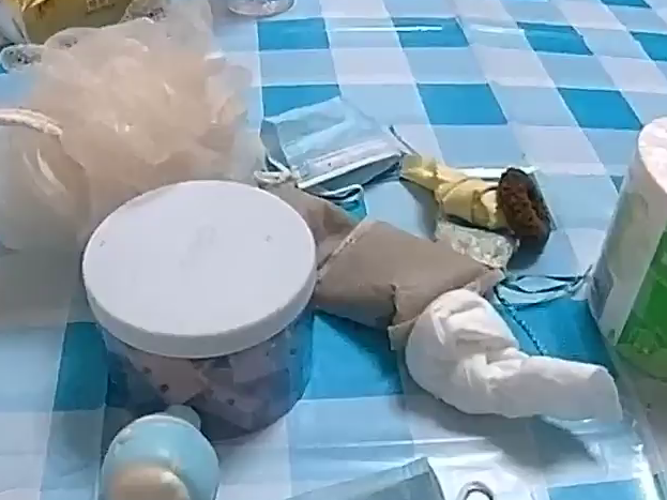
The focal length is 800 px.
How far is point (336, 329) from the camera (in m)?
0.400
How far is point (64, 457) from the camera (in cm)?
35.4
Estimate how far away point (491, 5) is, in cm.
64.8
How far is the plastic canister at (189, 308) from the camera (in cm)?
32.4
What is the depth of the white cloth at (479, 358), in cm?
35.9
